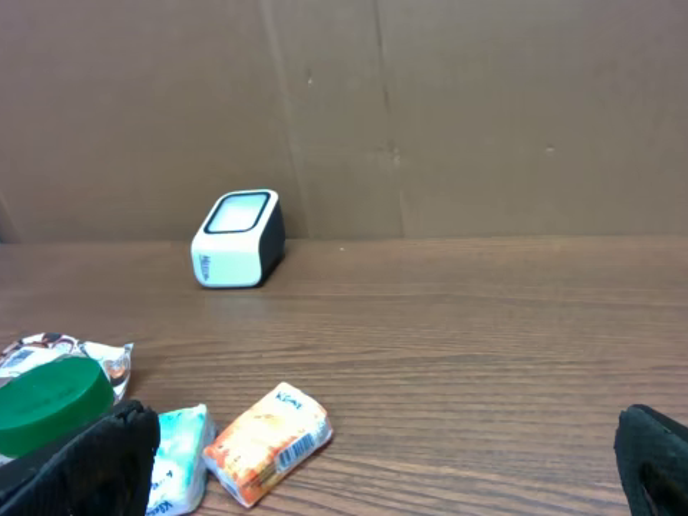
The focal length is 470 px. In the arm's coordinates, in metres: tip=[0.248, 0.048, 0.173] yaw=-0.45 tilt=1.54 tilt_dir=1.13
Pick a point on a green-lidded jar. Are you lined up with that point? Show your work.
Green-lidded jar: at (58, 396)
Going straight down, the gripper lands: below the image
Gap right in the image ≈ -0.221 m
Gap up in the image ≈ 0.144 m
Image right, in the arm's axes = (cos(yaw), sin(yaw)) = (cos(-0.45), sin(-0.45)) = (0.900, -0.435)
Image up, in the arm's axes = (-sin(yaw), cos(yaw)) = (0.435, 0.900)
Move = gap right * image right + gap up * image up = -0.221 * (0.900, -0.435) + 0.144 * (0.435, 0.900) = (-0.136, 0.226) m
New position = tip + move = (0.248, 0.048) + (-0.136, 0.226) = (0.112, 0.274) m
Distance to move = sqrt((-0.136)^2 + 0.226^2) = 0.264 m
Lined up (within 0.02 m)? 0.264 >= 0.02, so no
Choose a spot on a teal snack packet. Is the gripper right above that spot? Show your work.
Teal snack packet: at (188, 429)
Going straight down, the gripper lands: below the image
Gap right in the image ≈ -0.164 m
Gap up in the image ≈ 0.164 m
Image right, in the arm's axes = (cos(yaw), sin(yaw)) = (cos(-0.45), sin(-0.45)) = (0.900, -0.435)
Image up, in the arm's axes = (-sin(yaw), cos(yaw)) = (0.435, 0.900)
Move = gap right * image right + gap up * image up = -0.164 * (0.900, -0.435) + 0.164 * (0.435, 0.900) = (-0.076, 0.219) m
New position = tip + move = (0.248, 0.048) + (-0.076, 0.219) = (0.172, 0.267) m
Distance to move = sqrt((-0.076)^2 + 0.219^2) = 0.232 m
Lined up (within 0.02 m)? 0.232 >= 0.02, so no
